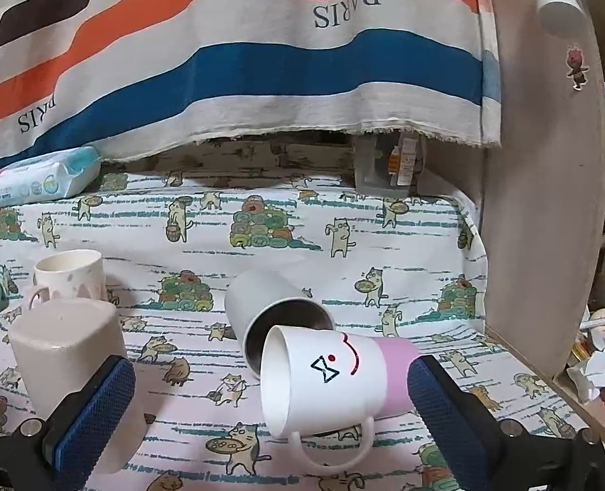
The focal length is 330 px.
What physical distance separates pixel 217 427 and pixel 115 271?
0.267 meters

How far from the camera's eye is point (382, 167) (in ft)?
1.253

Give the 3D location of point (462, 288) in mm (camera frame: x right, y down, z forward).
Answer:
(238, 60, 441)

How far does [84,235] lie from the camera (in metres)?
0.352

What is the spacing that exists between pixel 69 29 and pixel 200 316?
1.698 ft

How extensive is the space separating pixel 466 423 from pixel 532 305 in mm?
330

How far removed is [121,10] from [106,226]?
0.310 meters

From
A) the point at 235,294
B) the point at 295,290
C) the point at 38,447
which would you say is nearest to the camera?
the point at 38,447

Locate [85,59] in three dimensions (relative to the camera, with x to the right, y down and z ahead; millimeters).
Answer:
(-307, -280, 345)

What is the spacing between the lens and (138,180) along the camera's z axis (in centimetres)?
44.3

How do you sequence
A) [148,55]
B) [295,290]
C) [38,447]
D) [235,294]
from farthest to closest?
[148,55]
[235,294]
[295,290]
[38,447]

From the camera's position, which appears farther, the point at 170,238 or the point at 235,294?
the point at 170,238

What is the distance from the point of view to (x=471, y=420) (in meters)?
0.068

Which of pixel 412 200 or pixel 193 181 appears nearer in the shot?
pixel 412 200

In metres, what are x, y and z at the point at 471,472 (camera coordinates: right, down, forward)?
(0.044, 0.055, 0.059)

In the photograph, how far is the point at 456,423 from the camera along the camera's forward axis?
0.237ft

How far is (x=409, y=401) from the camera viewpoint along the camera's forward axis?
0.691ft

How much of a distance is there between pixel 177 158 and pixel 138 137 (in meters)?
0.106

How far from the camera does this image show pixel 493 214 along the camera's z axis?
1.272ft

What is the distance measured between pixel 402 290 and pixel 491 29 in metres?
0.382

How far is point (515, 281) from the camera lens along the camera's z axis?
1.116ft

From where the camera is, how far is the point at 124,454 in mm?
159

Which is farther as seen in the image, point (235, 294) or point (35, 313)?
point (235, 294)
